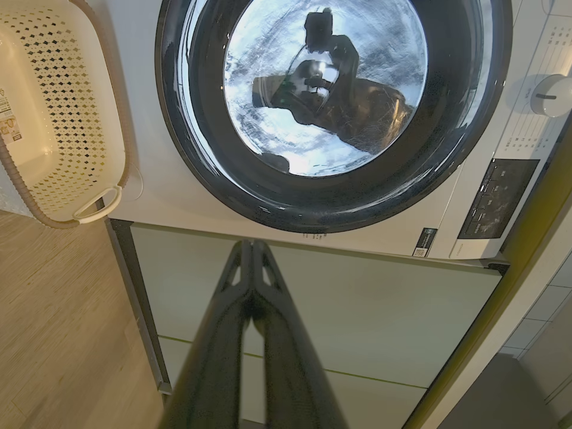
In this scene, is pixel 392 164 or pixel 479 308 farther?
pixel 479 308

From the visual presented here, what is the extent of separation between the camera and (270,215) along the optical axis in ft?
1.730

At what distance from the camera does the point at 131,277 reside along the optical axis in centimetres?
76.7

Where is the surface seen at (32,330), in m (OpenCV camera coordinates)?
(-0.477, 0.221, 0.495)

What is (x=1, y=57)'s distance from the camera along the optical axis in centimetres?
37.6

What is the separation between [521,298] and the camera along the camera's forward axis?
56.5cm

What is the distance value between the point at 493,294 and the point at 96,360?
3.036 ft

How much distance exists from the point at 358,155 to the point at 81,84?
486 mm

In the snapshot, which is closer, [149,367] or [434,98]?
[434,98]

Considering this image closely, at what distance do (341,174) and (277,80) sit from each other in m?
0.189

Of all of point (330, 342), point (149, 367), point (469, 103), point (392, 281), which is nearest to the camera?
point (469, 103)

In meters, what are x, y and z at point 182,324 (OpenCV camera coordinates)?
(-0.297, 0.318, 0.821)

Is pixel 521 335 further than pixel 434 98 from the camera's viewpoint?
Yes

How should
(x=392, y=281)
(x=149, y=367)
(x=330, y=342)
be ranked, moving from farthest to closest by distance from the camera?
(x=149, y=367)
(x=330, y=342)
(x=392, y=281)

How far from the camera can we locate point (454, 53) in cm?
41.2

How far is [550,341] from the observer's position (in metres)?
1.410

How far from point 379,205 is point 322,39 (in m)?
0.274

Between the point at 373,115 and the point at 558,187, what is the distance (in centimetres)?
30.8

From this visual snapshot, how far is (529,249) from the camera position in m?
0.539

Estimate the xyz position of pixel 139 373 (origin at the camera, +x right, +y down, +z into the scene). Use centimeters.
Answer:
(-49.3, 53.9, 94.1)

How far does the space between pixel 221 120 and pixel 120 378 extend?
82.7 cm

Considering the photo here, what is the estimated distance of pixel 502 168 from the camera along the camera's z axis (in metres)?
0.496

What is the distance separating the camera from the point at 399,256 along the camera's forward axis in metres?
0.605
